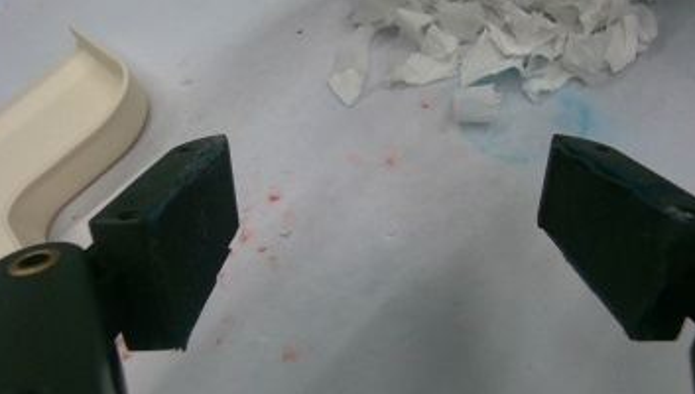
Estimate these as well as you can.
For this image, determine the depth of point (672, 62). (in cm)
15.2

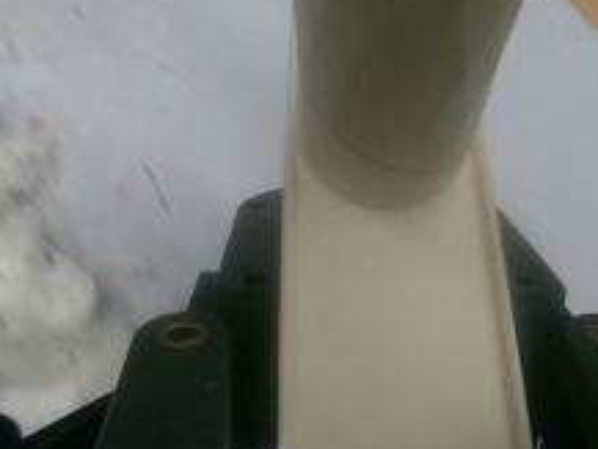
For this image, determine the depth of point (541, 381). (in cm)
7.6

